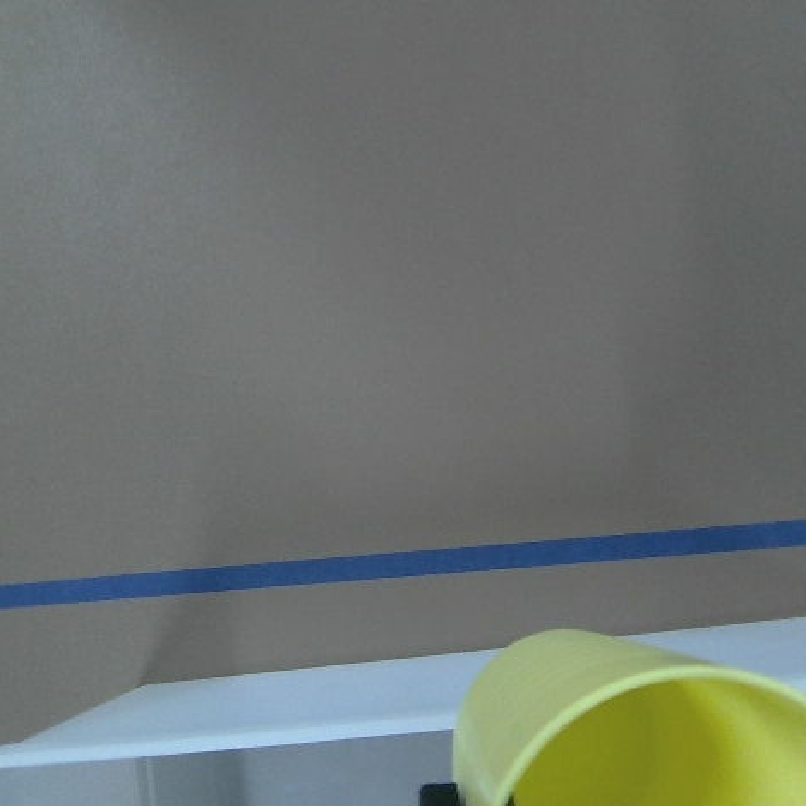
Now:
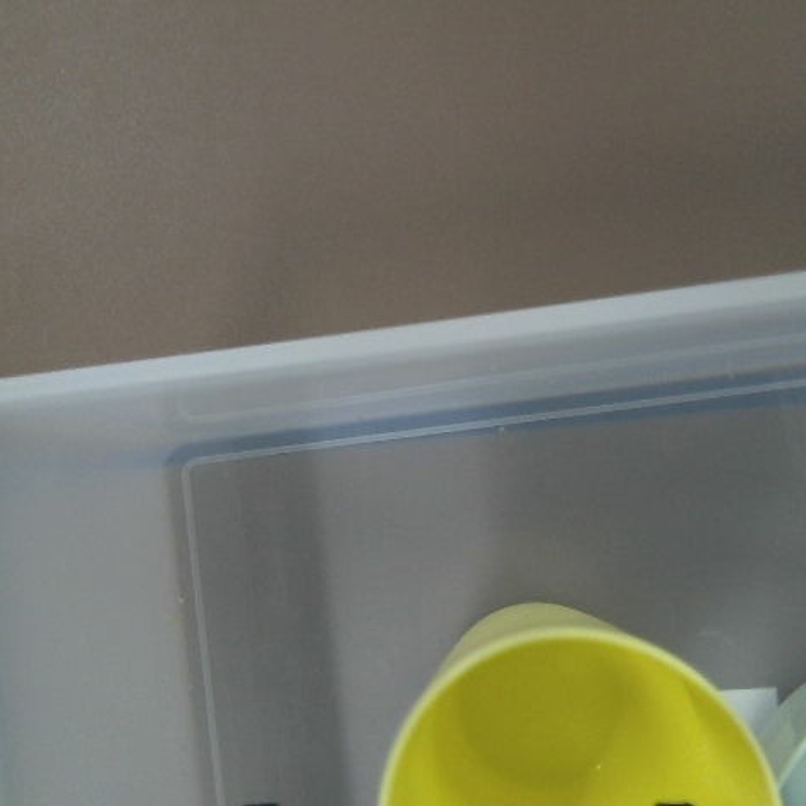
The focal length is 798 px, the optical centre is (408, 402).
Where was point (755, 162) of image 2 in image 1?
[557, 383]
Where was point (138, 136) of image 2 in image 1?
[103, 355]
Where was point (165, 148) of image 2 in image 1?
[123, 365]
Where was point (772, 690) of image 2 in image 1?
hidden
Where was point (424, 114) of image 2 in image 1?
[314, 342]
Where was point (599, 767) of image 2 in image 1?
out of view
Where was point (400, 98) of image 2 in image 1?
[296, 330]
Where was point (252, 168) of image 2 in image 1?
[187, 382]
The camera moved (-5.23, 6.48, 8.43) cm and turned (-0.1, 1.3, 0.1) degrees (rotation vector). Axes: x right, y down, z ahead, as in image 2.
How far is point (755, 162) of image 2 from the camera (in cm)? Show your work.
Match in image 1: (557, 383)
Lens distortion: small
Without the rotation = (557, 383) rotated by (0.1, -1.3, -0.1) degrees = (538, 381)
Shift in y = 381 − 162 = 219 px
Pixels from centre = 381 − 402 = -21 px
Depth = (focal length × move down − pixels from centre × move ahead) ÷ shift = (798 × 6.48 − (-21) × 8.43) ÷ 219 = (5171.04 − (-177.03)) ÷ 219 = 5348.07 ÷ 219 = 24.4 cm
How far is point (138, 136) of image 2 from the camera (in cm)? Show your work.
Match in image 1: (103, 355)
Lens distortion: small
Without the rotation = (103, 355) rotated by (0.1, -1.3, -0.1) degrees = (82, 354)
Shift in y = 354 − 136 = 218 px
Pixels from centre = 354 − 402 = -48 px
Depth = (focal length × move down − pixels from centre × move ahead) ÷ shift = (798 × 6.48 − (-48) × 8.43) ÷ 218 = (5171.04 − (-404.64)) ÷ 218 = 5575.68 ÷ 218 = 25.6 cm
